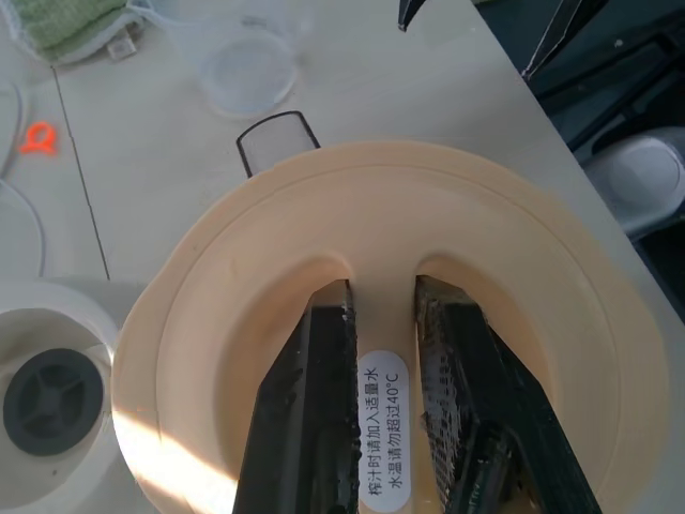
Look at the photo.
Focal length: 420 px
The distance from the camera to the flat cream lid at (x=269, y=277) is 4.0 in.
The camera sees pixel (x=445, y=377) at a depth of 2.8 in.
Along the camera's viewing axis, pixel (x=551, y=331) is 3.9 in out.
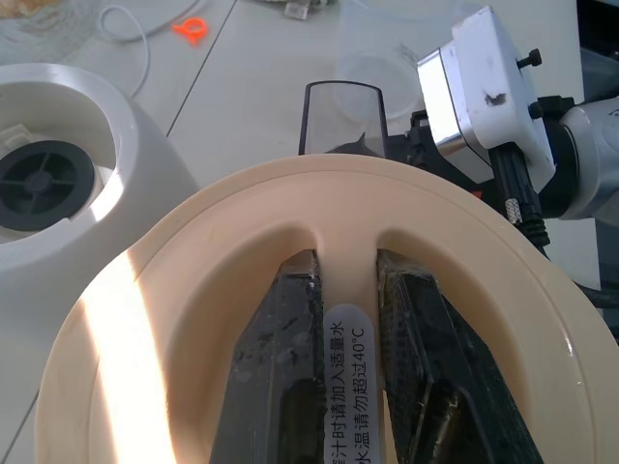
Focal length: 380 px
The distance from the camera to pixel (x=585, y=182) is 7.2 in.
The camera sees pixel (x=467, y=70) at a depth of 5.3 in.
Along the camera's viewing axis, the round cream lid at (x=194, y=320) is 3.7 in out.
